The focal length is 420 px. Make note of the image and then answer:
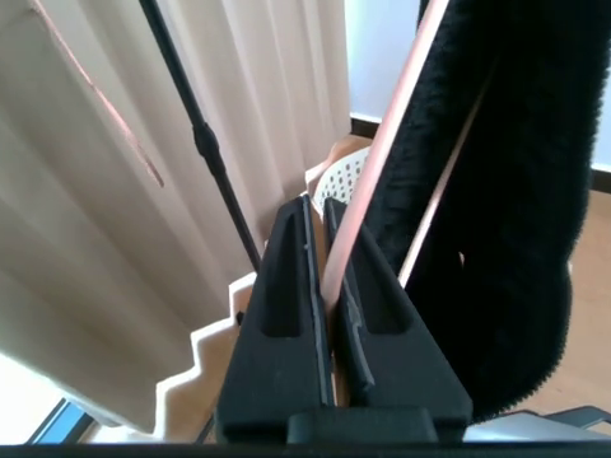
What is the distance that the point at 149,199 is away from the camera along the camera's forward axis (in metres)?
0.86

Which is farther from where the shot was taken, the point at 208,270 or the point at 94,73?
the point at 208,270

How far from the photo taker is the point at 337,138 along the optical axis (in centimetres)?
146.2

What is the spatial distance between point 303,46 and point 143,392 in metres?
1.03

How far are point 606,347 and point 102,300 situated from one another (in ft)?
4.31

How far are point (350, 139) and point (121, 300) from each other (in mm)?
1006

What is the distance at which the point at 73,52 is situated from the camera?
0.61 m

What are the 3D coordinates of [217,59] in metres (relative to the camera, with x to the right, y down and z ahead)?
(-0.187, -0.358, 0.858)

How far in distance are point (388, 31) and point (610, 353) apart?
1.20 meters

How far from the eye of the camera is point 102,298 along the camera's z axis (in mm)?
842

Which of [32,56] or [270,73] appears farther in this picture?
[270,73]

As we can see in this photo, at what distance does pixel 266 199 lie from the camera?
3.976 ft

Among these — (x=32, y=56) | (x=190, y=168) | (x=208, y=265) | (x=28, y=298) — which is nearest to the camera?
(x=32, y=56)

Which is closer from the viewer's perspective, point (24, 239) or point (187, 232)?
point (24, 239)

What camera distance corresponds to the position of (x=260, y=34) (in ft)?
3.10

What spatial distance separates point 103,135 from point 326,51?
0.72 m

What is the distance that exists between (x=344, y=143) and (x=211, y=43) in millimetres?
762

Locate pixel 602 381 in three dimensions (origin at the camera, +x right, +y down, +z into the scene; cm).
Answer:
(78.4, 40.3, 111.4)

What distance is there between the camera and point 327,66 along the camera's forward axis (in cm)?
123.2

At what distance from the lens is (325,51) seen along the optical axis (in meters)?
1.19

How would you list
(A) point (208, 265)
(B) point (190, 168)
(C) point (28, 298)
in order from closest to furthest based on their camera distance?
(C) point (28, 298) → (B) point (190, 168) → (A) point (208, 265)

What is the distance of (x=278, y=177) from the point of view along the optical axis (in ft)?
4.00

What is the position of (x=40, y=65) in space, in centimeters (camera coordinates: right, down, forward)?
(-39.0, -24.1, 58.3)
